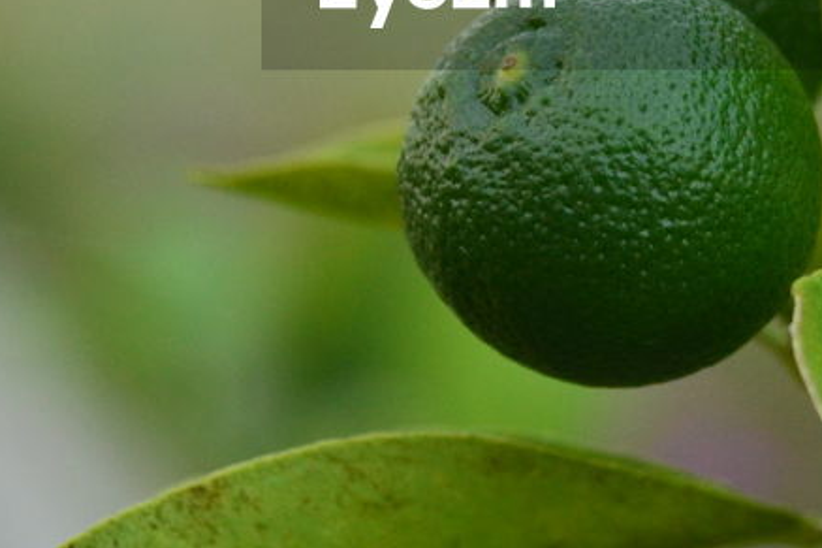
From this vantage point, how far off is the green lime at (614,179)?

Around 9.2 inches

